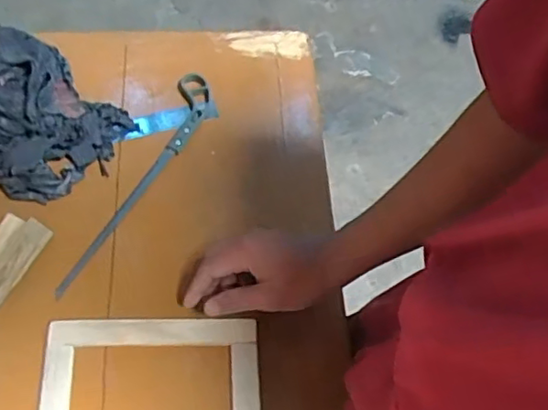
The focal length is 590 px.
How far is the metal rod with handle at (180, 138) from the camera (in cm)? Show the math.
Edges: (191, 73), (57, 299)
True size ≈ 30.3 cm
Apparent size = √((191 - 57)² + (299 - 73)²) = 263 px
Distance from the camera = focal length · true size / apparent size = 590 · 30.3 / 263 = 68.0 cm
